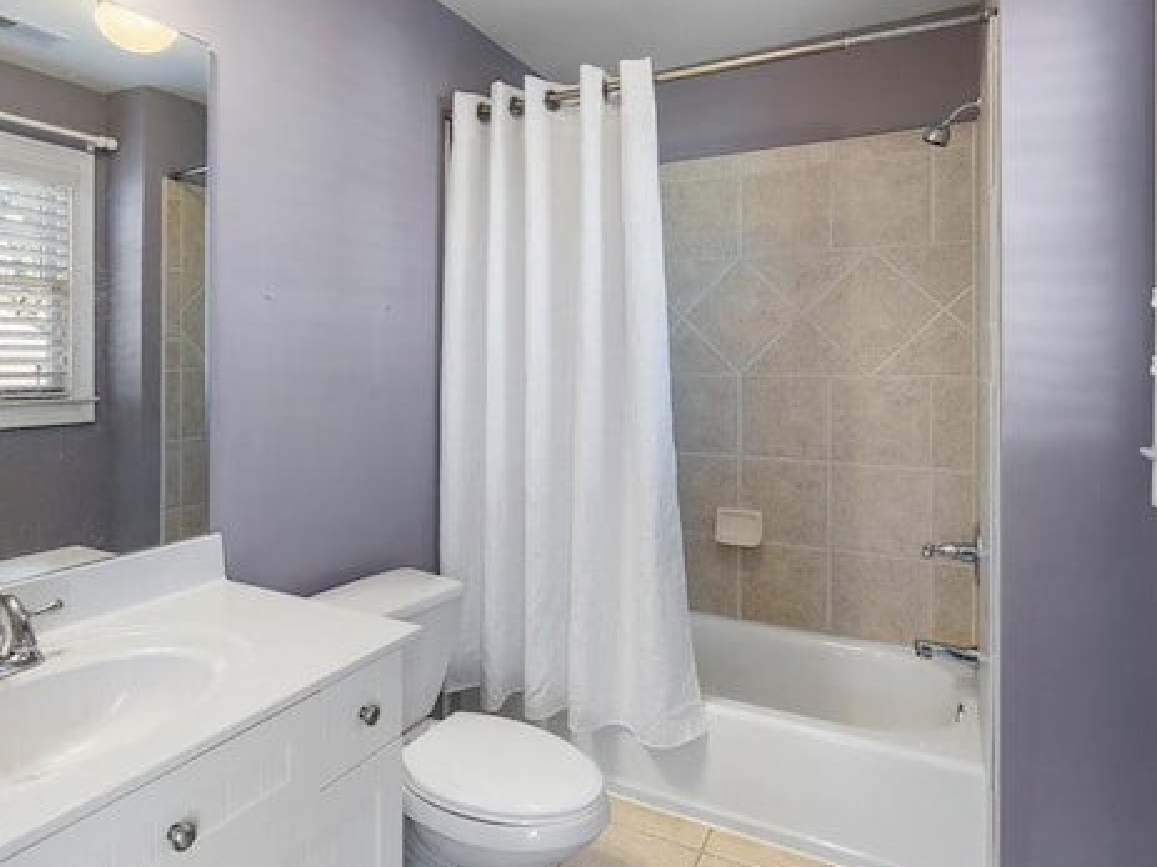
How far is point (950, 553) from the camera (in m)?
2.027
